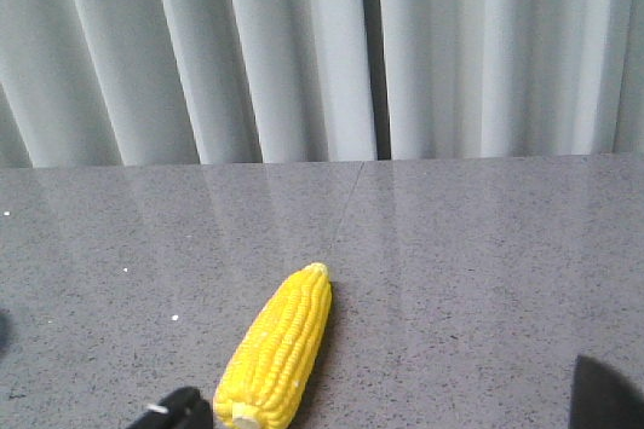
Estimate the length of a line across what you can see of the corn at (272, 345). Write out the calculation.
Real span ≈ 4.8 cm
Edge pixels: (246, 334), (312, 363)
Span in pixels = √((312 - 246)² + (363 - 334)²) = 72 px
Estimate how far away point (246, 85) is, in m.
0.77
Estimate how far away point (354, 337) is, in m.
0.46
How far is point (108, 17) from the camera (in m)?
0.72
